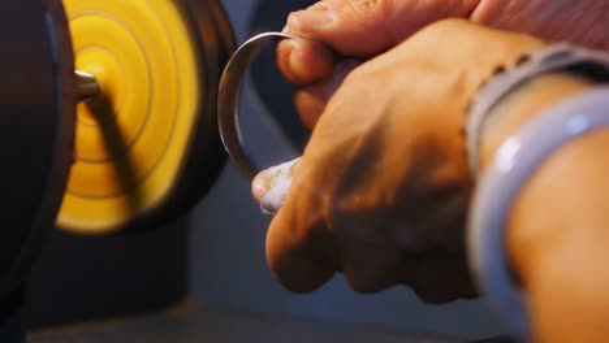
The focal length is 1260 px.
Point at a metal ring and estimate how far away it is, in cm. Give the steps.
Position in the image: (233, 99)
Edges: (230, 159), (251, 38)
Size in the image = sqrt((251 - 230)^2 + (159 - 38)^2) = 123 px
True size: about 4.3 cm
Distance = focal length * true size / size in the image = 1260 * 4.3 / 123 = 44.0 cm
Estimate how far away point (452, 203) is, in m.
0.325
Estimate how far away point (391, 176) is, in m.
0.330
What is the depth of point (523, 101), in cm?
28.0
